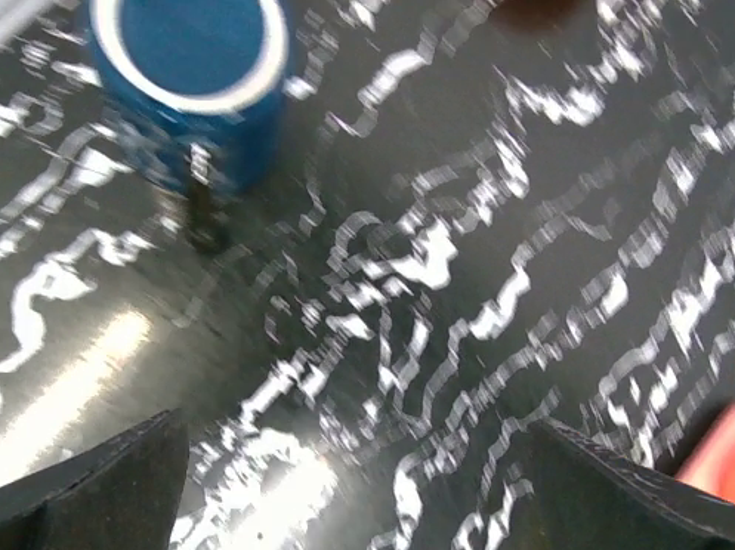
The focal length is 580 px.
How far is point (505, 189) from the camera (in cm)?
35.6
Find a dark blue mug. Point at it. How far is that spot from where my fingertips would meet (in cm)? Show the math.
Where the fingertips would meet: pixel (361, 429), depth: about 14.9 cm
Dark blue mug: pixel (191, 64), depth: about 22.6 cm
Forward = object depth - fingertip depth = 22.6 - 14.9 = 7.7 cm
Right of the fingertips: about -6.8 cm
Down from the fingertips: about -13.4 cm
Straight-line distance = sqrt(forward^2 + right^2 + down^2) = sqrt(7.7^2 + (-6.8)^2 + (-13.4)^2) = 16.9 cm
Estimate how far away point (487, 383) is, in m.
0.349
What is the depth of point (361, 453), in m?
0.327
